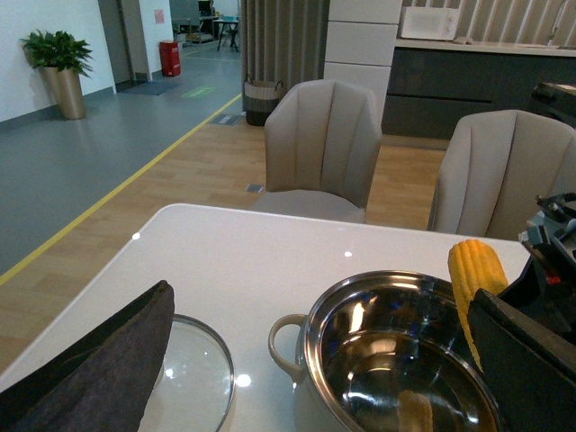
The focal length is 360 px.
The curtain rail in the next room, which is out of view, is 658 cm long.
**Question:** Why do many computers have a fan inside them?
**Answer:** The fan moves air through the computer to keep its parts from overheating.

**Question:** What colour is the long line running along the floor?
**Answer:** Yellow

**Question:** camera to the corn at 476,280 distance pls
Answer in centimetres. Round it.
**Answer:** About 28 centimetres from the camera.

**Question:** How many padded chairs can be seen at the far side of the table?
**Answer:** Two

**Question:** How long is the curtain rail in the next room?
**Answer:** 658 cm

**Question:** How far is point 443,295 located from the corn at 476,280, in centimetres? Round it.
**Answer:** Around 15 centimetres.

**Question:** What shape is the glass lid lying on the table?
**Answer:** Round

